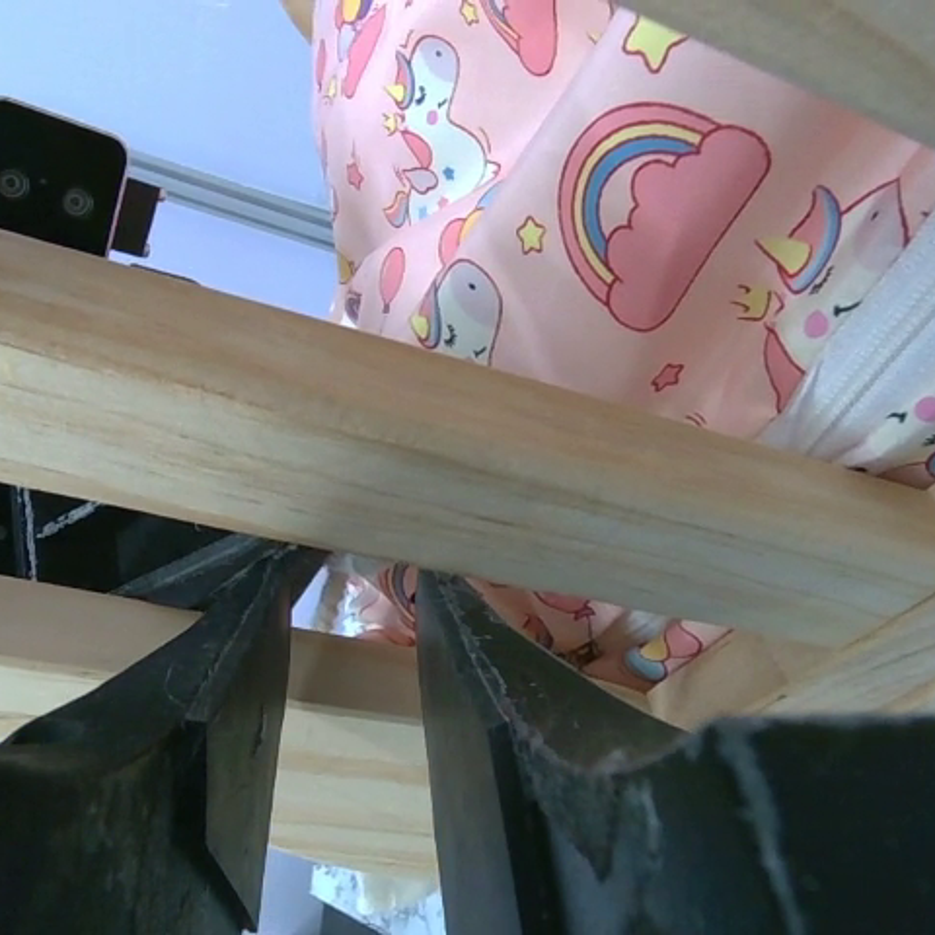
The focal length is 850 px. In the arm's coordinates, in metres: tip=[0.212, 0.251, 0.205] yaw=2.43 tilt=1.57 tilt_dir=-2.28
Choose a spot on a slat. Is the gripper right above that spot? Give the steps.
Slat: at (302, 439)
Where the gripper would land: (792, 666)
Gap right in the picture ≈ 0.041 m, ignoring height (the point only appears left of the landing spot because of the viewpoint)
Gap up in the picture ≈ -0.008 m, ignoring height (the point only appears above the landing spot because of the viewpoint)
Picture right, in the arm's axes = (cos(yaw), sin(yaw)) = (cos(2.43), sin(2.43)) = (-0.757, 0.653)
Picture up, in the arm's axes = (-sin(yaw), cos(yaw)) = (-0.653, -0.757)
Move = gap right × picture right + gap up × picture up = 0.041 × (-0.757, 0.653) + (-0.008) × (-0.653, -0.757) = (-0.026, 0.033) m
Target = tip + move = (0.212, 0.251) + (-0.026, 0.033) = (0.186, 0.284) m
Length of the move = √((-0.026)² + 0.033²) = 0.042 m
Lined up (within 0.02 m)? 0.042 ≥ 0.02, so no
